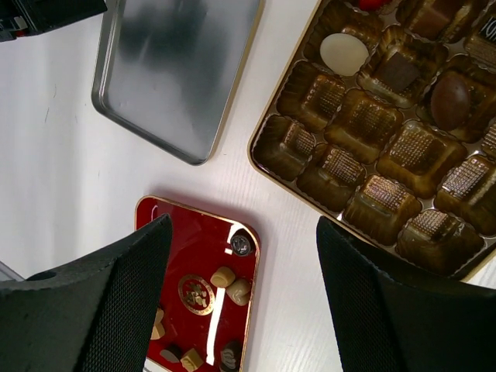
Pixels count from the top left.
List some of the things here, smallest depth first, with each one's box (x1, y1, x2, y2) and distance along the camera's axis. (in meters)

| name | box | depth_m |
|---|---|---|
| brown chocolate | [411, 0, 464, 40] | 0.181 |
| brown chocolate | [431, 72, 470, 131] | 0.189 |
| brown chocolate | [375, 52, 421, 93] | 0.204 |
| white chocolate | [320, 33, 369, 76] | 0.212 |
| gold plastic chocolate tray | [249, 0, 496, 280] | 0.225 |
| brown chocolate | [230, 229, 255, 257] | 0.315 |
| gray metal tray | [91, 0, 262, 165] | 0.328 |
| beige chocolate candy | [226, 278, 251, 306] | 0.333 |
| beige chocolate candy | [210, 267, 236, 288] | 0.335 |
| brown chocolate | [220, 340, 243, 372] | 0.349 |
| red tray | [136, 196, 260, 372] | 0.357 |
| brown chocolate | [160, 344, 183, 363] | 0.398 |

